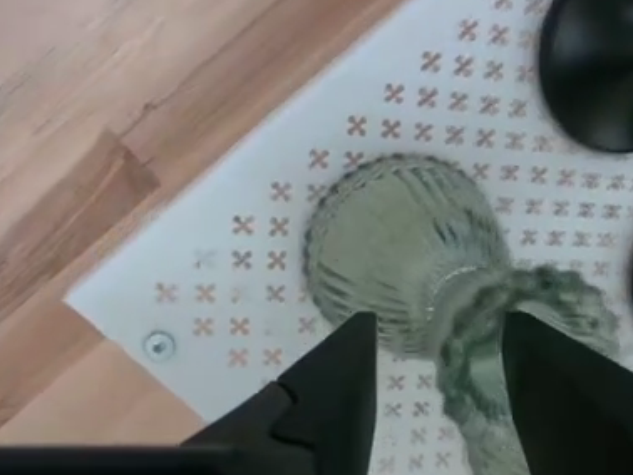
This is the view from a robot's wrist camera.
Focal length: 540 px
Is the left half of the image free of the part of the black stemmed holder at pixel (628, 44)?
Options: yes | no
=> yes
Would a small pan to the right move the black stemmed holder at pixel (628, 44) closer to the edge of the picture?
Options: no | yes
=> no
